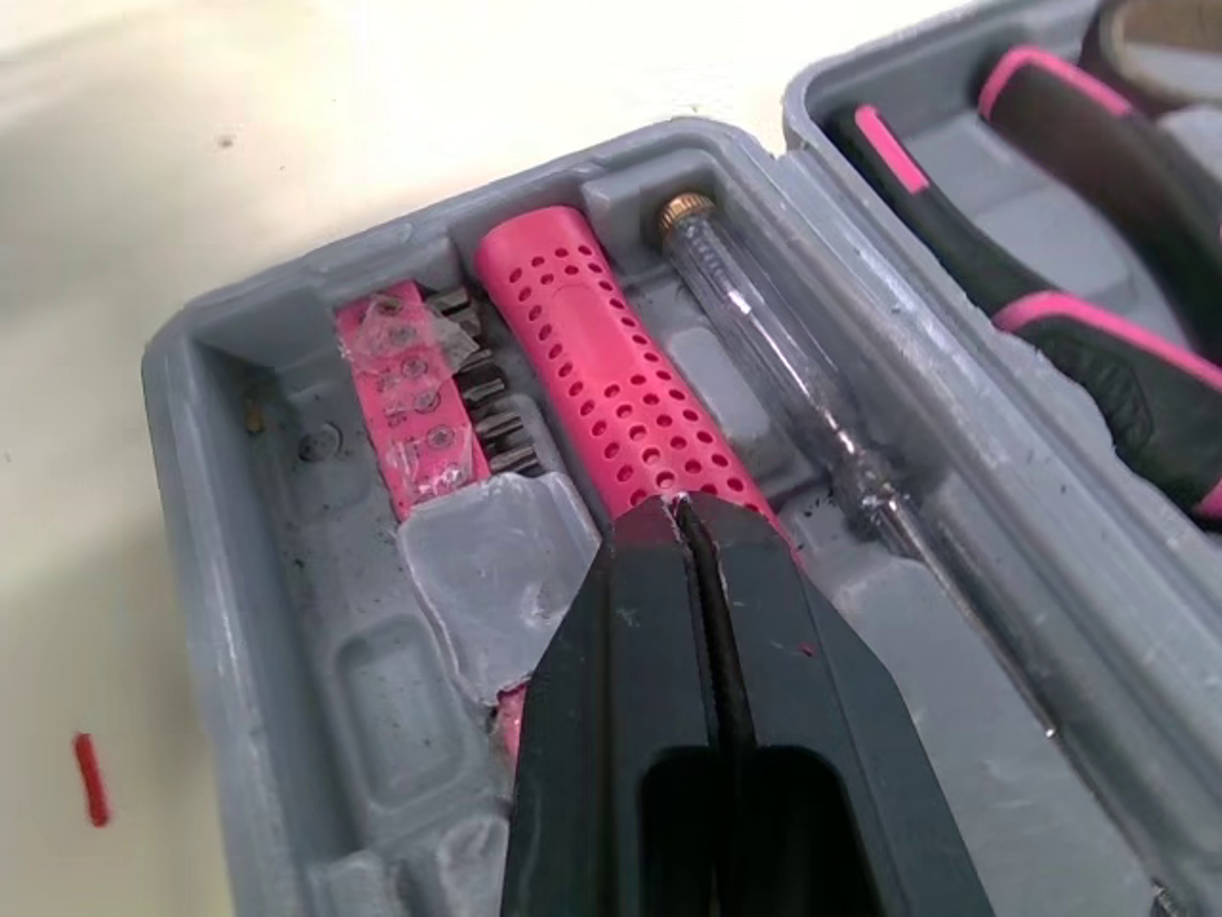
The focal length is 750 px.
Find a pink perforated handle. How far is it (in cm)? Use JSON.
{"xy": [611, 392], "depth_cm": 11.9}
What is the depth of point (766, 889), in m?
0.060
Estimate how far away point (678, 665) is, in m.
0.063
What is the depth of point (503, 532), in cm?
10.7
